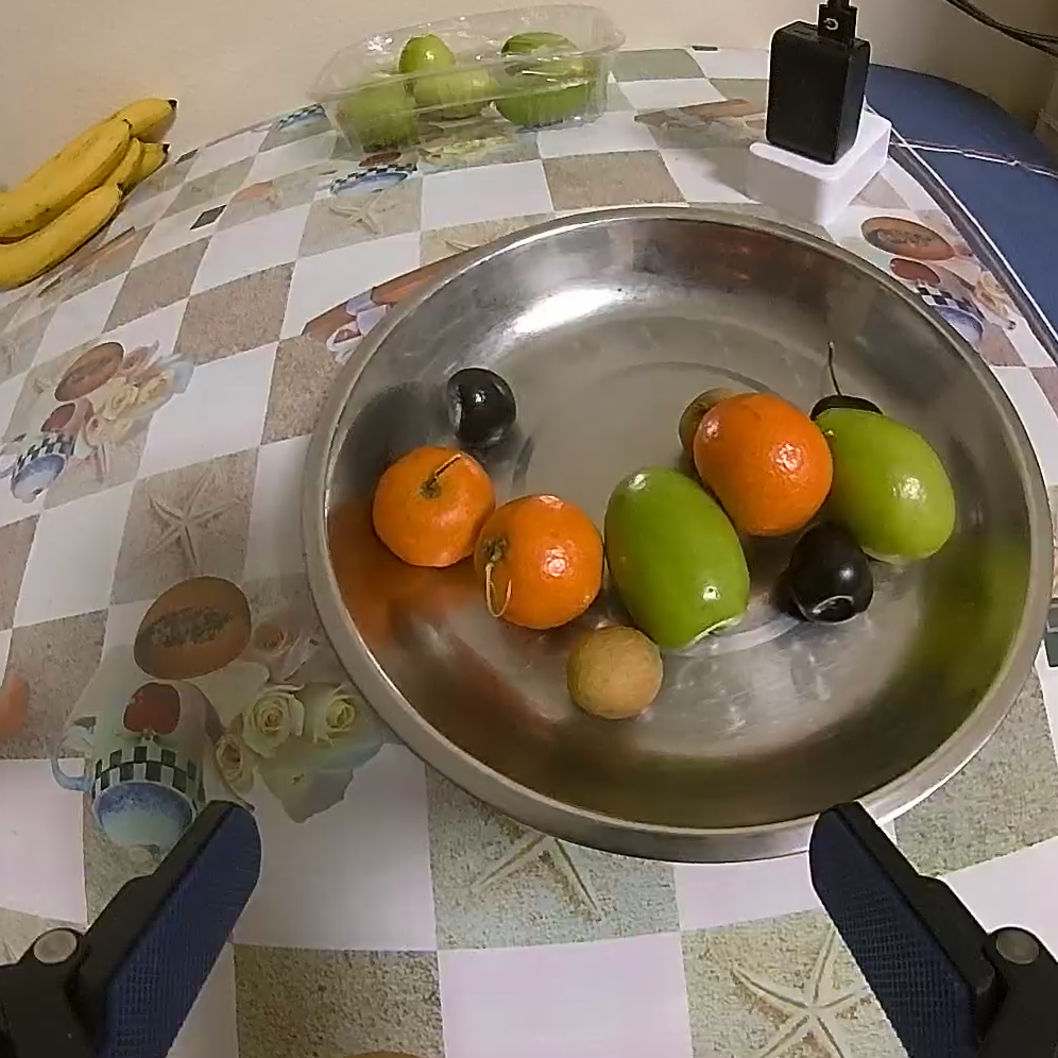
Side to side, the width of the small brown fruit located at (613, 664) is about 2.5 centimetres.
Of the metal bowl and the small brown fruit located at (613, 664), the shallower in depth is the small brown fruit.
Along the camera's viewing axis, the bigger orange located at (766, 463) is 15.8 centimetres out.
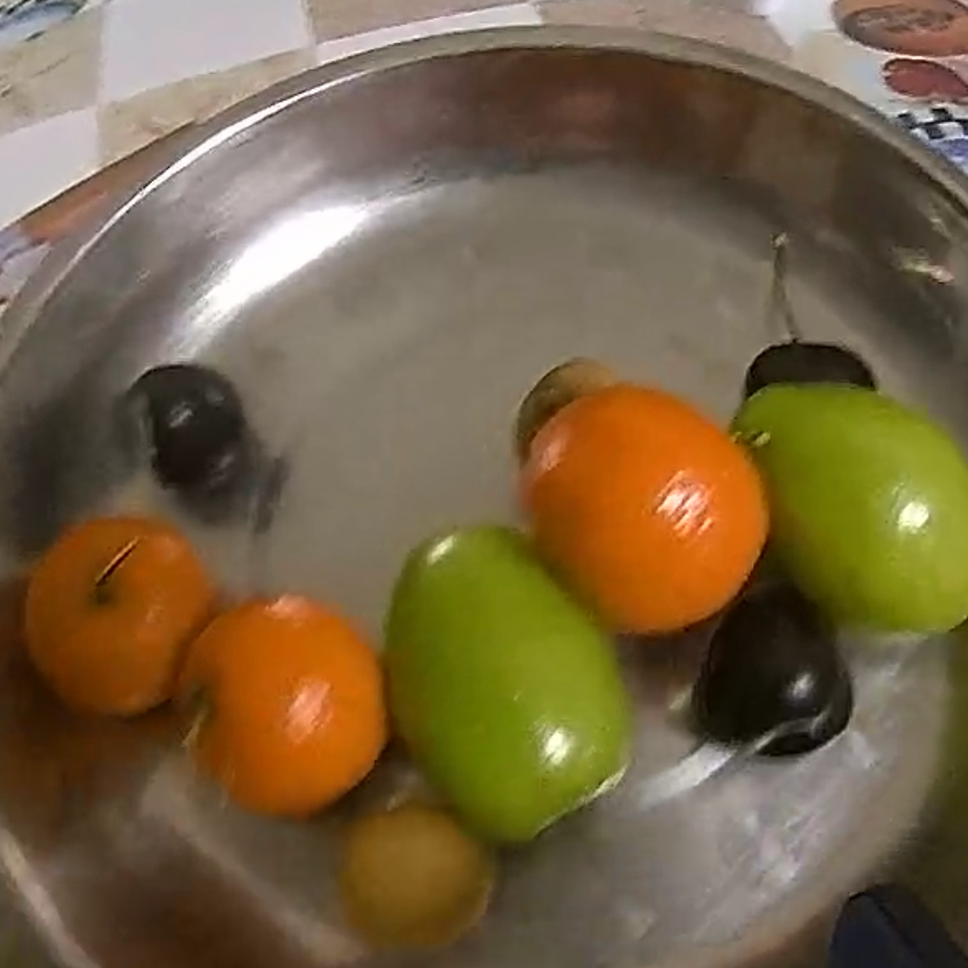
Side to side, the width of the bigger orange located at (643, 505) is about 4.0 centimetres.
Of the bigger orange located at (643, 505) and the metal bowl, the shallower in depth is the bigger orange.
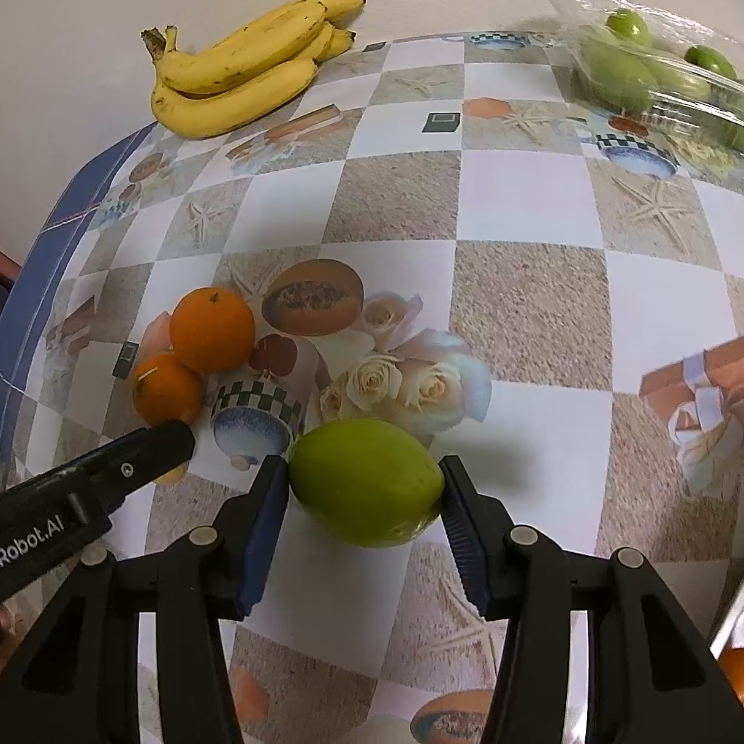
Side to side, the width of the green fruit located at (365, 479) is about 4.2 centimetres.
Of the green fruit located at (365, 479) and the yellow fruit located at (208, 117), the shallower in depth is the green fruit.
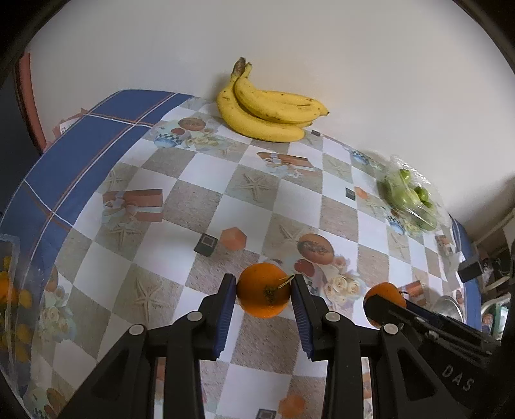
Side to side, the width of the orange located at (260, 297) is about 3.3 centimetres.
